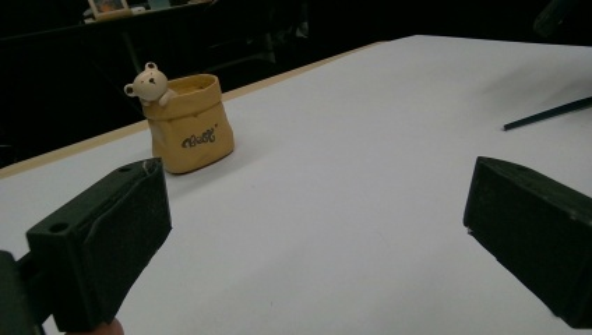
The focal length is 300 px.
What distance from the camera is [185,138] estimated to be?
0.29 metres

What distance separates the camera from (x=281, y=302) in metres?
0.17

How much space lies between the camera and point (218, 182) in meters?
0.28

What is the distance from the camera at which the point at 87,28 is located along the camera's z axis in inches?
36.25

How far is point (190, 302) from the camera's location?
0.18 metres

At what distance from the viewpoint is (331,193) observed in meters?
0.25

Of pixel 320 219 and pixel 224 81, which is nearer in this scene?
pixel 320 219

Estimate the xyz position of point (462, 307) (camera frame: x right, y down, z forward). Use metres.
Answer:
(0.087, 0.073, 0.157)

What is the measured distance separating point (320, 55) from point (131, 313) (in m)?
1.63

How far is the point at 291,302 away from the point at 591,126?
324 mm

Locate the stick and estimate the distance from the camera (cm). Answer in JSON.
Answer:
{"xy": [550, 110], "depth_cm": 30.7}

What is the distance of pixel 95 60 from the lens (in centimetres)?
155.7

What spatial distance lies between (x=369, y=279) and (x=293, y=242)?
57mm

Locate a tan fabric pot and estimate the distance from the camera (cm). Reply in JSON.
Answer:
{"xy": [190, 127], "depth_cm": 28.5}

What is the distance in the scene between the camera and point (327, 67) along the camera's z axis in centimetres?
55.0

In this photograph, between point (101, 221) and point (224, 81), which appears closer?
point (101, 221)

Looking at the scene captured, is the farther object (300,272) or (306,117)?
(306,117)

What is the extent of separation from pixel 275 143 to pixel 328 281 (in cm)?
18.7

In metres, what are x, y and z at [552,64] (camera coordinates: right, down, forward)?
(0.360, -0.145, 0.423)
